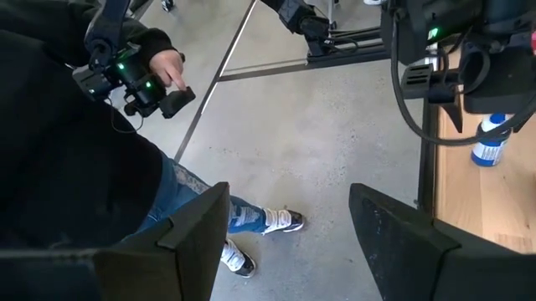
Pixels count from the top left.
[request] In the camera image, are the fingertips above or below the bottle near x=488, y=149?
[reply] below
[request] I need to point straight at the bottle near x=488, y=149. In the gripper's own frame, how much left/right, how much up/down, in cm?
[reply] right: 28.7 cm, down: 7.3 cm
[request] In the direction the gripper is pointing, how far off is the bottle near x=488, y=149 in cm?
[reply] 24.4 cm
